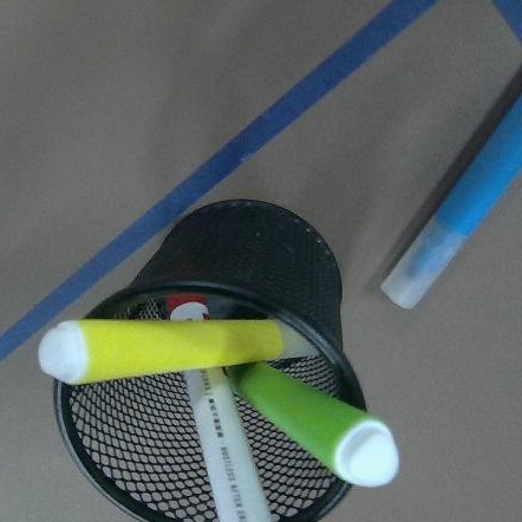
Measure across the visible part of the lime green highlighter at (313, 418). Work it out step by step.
True span ≈ 1.4 cm
Endpoints: (299, 443), (327, 395)
Span in pixels = sqrt((327 - 299)^2 + (443 - 395)^2) = 56 px
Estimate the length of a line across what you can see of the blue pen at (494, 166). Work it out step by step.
True span ≈ 1.5 cm
Endpoints: (477, 154), (512, 179)
Span in pixels = sqrt((512 - 477)^2 + (179 - 154)^2) = 43 px
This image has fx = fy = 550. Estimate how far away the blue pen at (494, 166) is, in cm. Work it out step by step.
Depth = focal length * true span / span in pixels = 550 * 1.5 / 43 = 19.2 cm
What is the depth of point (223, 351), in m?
0.169
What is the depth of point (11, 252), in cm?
25.7
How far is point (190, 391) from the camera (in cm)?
17.3
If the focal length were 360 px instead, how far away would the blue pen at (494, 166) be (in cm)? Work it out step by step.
Depth = focal length * true span / span in pixels = 360 * 1.5 / 43 = 12.6 cm
